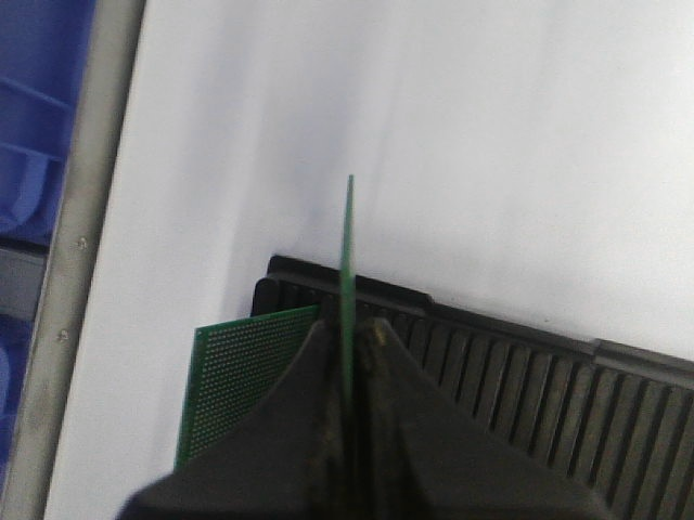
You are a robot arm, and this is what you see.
The depth of the spot at <241, 322> is 22 centimetres.
The spot at <227, 423> and the spot at <241, 322> are 5 centimetres apart.
The camera sees the spot at <590, 454> at a depth of 24 centimetres.
The depth of the spot at <387, 416> is 8 centimetres.
From the lens, the spot at <512, 449> is about 7 centimetres away.
The estimated distance from the spot at <387, 416> to the spot at <565, 185> is 23 centimetres.
